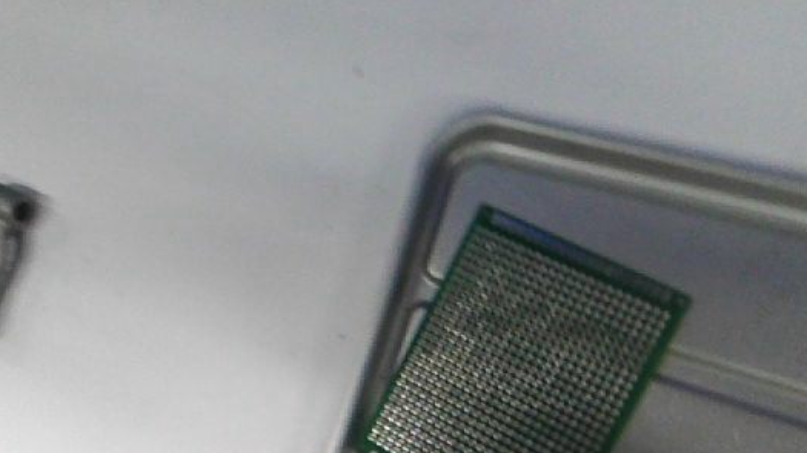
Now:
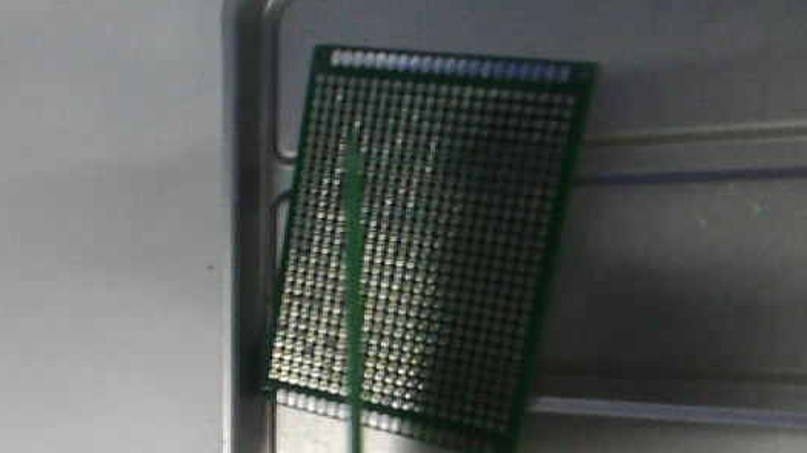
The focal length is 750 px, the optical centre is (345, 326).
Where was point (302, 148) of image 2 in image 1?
[449, 274]
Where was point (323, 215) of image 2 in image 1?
[451, 330]
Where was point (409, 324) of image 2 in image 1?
[495, 436]
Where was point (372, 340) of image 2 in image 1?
[462, 438]
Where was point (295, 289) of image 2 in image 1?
[410, 377]
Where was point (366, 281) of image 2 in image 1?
[470, 391]
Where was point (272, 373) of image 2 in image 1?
[371, 436]
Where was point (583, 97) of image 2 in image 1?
[676, 317]
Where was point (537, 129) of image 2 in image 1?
[635, 328]
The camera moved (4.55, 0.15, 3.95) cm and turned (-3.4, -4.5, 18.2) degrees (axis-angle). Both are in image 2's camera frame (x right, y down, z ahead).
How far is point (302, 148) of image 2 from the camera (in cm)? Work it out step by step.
Same point in image 1: (449, 274)
Lens distortion: small
Corrected for the turn = (449, 274) rotated by (3.4, 4.5, -18.2) degrees = (481, 189)
Disparity in x = 481 - 302 = 179 px
Pixels from centre = 481 - 345 = 136 px
Depth = (focal length · move right - pixels from centre · move ahead) / disparity = (750 · 4.55 - 136 · 3.95) / 179 = (3412.5 - 537.2) / 179 = 2875.3 / 179 = 16.1 cm
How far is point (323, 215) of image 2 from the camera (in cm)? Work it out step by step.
Same point in image 1: (451, 330)
Lens distortion: small
Corrected for the turn = (451, 330) rotated by (3.4, 4.5, -18.2) degrees = (500, 243)
Disparity in x = 500 - 323 = 177 px
Pixels from centre = 500 - 345 = 155 px
Depth = (focal length · move right - pixels from centre · move ahead) / disparity = (750 · 4.55 - 155 · 3.95) / 177 = (3412.5 - 612.25) / 177 = 2800.25 / 177 = 15.8 cm
